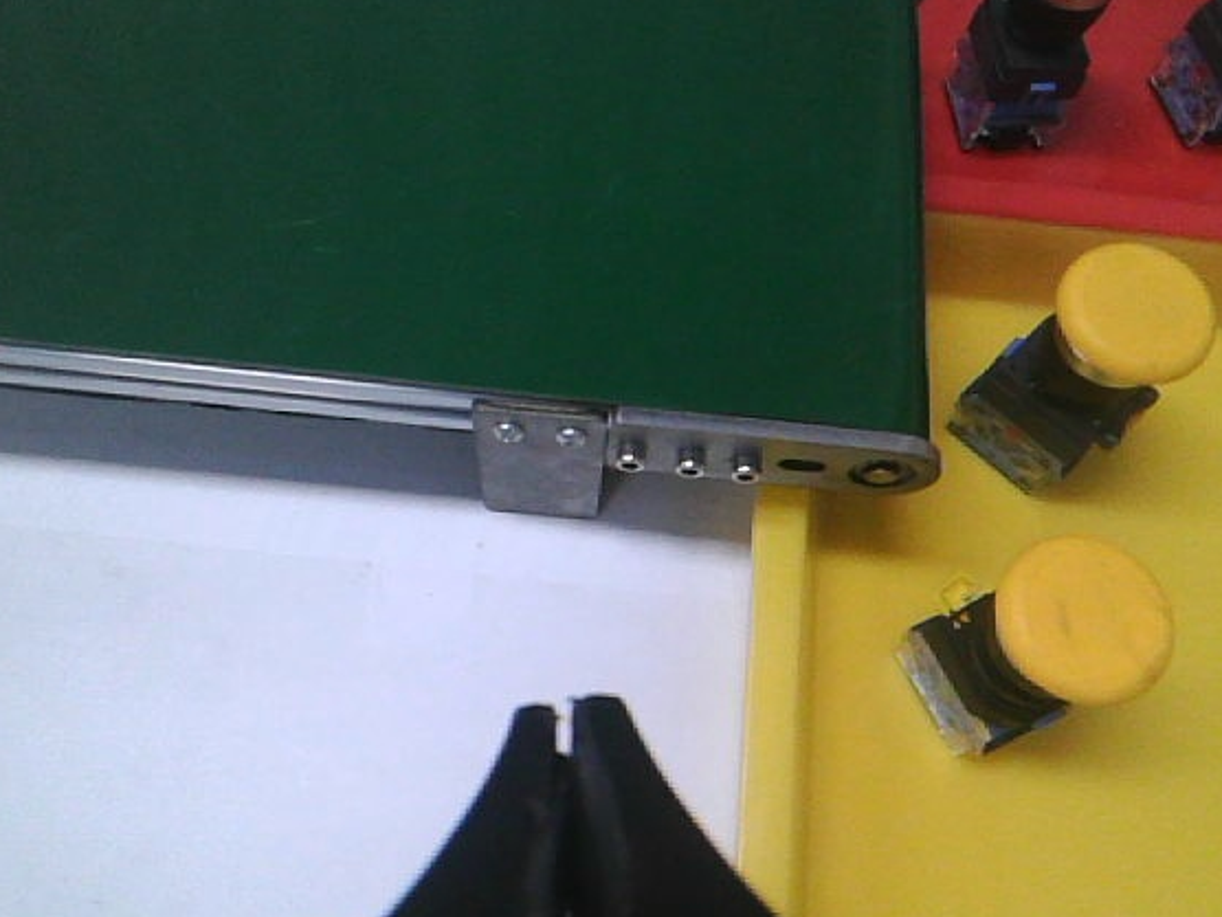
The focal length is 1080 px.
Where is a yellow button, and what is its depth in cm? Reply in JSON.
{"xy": [1084, 625], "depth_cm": 23.6}
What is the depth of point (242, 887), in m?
0.28
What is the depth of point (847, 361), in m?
0.27
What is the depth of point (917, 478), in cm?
26.9
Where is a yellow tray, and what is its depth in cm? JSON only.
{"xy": [1069, 885], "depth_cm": 28.8}
